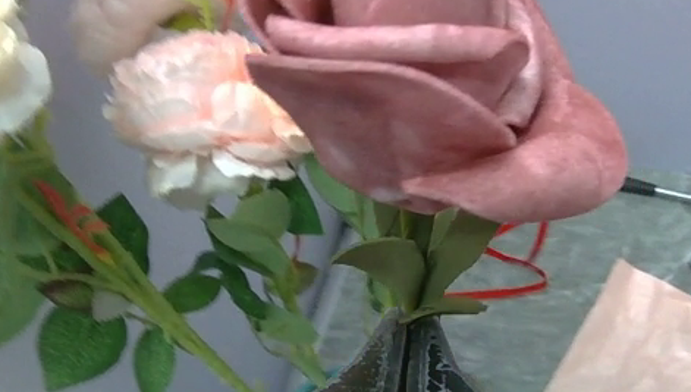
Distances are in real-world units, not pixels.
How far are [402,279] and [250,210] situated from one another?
14.0cm

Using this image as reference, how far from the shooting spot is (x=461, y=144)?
9.4 cm

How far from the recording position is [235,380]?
0.31 m

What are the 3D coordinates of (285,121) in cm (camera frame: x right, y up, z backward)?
(-2.1, 2.7, -24.2)

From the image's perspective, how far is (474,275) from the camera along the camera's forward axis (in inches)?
24.78

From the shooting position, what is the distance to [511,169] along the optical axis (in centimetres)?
9.3

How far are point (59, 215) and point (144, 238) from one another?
4.9cm

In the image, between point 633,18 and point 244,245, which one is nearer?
point 244,245

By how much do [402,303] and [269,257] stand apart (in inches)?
6.34

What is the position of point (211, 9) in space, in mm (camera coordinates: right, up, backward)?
(-54, 77, -281)

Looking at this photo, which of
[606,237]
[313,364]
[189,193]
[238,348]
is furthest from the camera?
[606,237]

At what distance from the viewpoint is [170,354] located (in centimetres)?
28.1

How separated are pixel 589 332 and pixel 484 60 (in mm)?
509

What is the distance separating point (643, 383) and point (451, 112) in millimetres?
515

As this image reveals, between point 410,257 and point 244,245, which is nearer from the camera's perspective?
point 410,257

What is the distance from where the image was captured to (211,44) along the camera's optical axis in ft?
0.82

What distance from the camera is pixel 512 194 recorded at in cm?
9.2

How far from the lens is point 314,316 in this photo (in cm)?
63.1

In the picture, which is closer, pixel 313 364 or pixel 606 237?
pixel 313 364

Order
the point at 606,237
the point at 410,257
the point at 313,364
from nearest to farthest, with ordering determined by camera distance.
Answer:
the point at 410,257 < the point at 313,364 < the point at 606,237

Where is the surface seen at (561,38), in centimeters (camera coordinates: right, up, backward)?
(21.3, 15.5, -61.5)

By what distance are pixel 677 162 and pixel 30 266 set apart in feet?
2.14

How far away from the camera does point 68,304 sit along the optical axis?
25.3cm
